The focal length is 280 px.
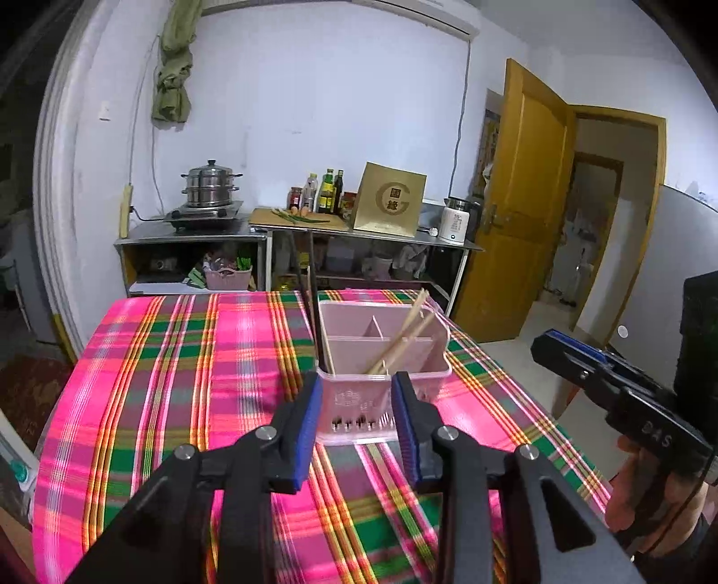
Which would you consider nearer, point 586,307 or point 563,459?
point 563,459

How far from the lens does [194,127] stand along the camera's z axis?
108.2cm

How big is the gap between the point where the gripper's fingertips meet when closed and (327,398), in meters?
0.148

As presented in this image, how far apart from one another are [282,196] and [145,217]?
0.792 m

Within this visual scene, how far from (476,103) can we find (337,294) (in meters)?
1.738

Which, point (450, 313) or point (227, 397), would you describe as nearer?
point (227, 397)

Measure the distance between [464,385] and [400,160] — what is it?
1469 millimetres

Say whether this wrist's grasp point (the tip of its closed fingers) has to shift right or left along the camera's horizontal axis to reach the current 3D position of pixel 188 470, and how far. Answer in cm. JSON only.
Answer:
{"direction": "left", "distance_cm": 4.6}

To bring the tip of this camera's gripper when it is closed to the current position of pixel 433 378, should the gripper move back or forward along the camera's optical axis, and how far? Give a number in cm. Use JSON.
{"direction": "forward", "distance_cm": 14.2}

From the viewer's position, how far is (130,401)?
269 millimetres

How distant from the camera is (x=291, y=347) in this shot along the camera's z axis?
0.450 m

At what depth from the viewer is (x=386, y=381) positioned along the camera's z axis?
0.260 meters

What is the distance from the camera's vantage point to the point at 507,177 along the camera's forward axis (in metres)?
1.281

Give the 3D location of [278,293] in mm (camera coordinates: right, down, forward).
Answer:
(-174, -36, 612)

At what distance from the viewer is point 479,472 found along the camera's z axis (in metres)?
0.058

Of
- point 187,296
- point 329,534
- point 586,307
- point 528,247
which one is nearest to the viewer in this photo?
point 329,534

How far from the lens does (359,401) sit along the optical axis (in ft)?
0.901

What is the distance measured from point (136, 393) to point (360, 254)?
1453 mm

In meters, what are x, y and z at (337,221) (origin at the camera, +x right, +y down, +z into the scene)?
(-0.082, -0.410, 1.258)

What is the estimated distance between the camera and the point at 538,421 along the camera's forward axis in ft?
1.158

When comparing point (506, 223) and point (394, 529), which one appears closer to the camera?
point (394, 529)

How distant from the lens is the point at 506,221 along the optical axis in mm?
1421

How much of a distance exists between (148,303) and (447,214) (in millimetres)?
1301

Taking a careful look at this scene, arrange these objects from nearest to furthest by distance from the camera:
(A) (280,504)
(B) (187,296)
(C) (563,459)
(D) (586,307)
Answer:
(A) (280,504) → (C) (563,459) → (B) (187,296) → (D) (586,307)

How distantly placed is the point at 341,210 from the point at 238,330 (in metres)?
1.186

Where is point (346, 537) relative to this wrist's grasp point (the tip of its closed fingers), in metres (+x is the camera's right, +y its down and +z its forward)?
(-0.008, 0.184, 0.067)

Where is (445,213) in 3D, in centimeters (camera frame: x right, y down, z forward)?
(46.0, -48.3, 129.3)
